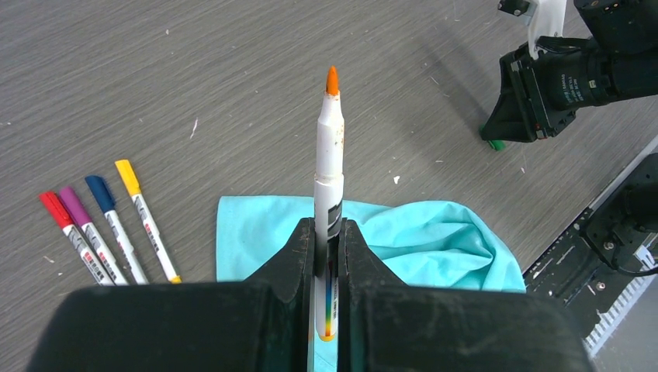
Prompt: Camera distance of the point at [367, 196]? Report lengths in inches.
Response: 15.6 inches

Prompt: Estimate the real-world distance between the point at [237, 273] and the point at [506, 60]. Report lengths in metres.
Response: 0.356 metres

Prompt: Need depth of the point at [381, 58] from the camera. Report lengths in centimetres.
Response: 43.9 centimetres

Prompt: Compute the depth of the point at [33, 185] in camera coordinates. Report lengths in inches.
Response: 12.8 inches

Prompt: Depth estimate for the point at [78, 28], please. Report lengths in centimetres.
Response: 36.6 centimetres

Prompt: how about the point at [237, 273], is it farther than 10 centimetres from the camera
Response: Yes

